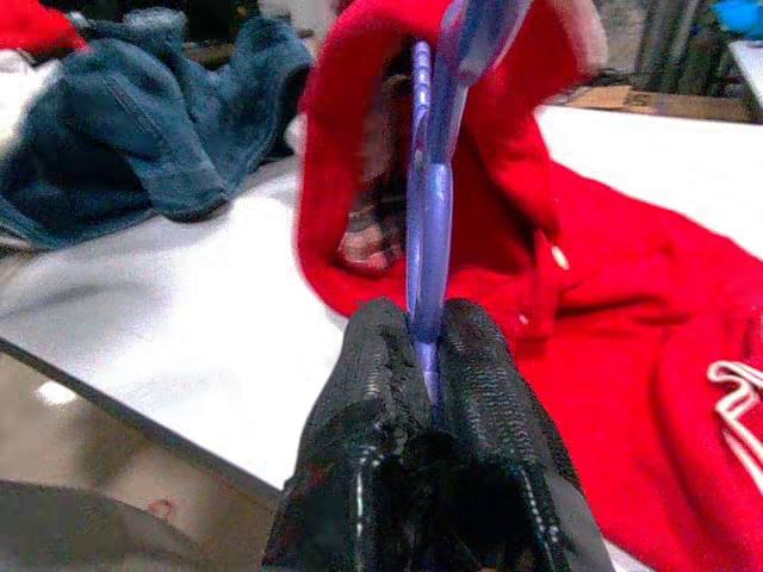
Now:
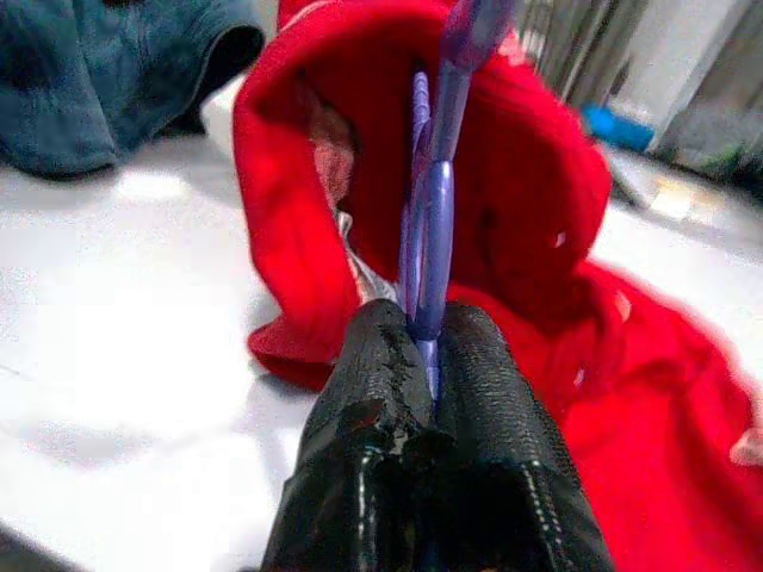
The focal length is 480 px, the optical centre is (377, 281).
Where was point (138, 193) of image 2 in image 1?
[244, 216]
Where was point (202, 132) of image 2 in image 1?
[291, 153]
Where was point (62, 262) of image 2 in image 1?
[197, 277]
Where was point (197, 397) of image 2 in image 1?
[280, 355]
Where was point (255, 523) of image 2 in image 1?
hidden
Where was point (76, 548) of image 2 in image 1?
[212, 440]
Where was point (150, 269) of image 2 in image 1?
[252, 273]
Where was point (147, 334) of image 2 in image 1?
[249, 317]
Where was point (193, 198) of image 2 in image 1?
[283, 212]
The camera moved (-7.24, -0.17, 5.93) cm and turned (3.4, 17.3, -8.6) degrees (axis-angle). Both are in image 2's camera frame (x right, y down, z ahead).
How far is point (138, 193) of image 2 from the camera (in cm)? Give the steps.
Match in image 1: (244, 216)
Lens distortion: small
Corrected for the turn = (244, 216) rotated by (-3.4, -17.3, 8.6) degrees = (82, 204)
Parallax in x = 82 - 138 = -56 px
Pixels from centre = 82 - 377 = -295 px
Depth = (focal length * move right - pixels from centre * move ahead) / parallax = (480 * (-7.24) - (-295) * 5.93) / (-56) = (-3475.2 - (-1749.35)) / (-56) = -1725.85 / (-56) = 30.8 cm
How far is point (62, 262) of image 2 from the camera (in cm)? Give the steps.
Match in image 1: (197, 277)
Lens distortion: small
Corrected for the turn = (197, 277) rotated by (-3.4, -17.3, 8.6) degrees = (6, 263)
Parallax in x = 6 - 62 = -56 px
Pixels from centre = 6 - 377 = -371 px
Depth = (focal length * move right - pixels from centre * move ahead) / parallax = (480 * (-7.24) - (-371) * 5.93) / (-56) = (-3475.2 - (-2200.03)) / (-56) = -1275.17 / (-56) = 22.8 cm
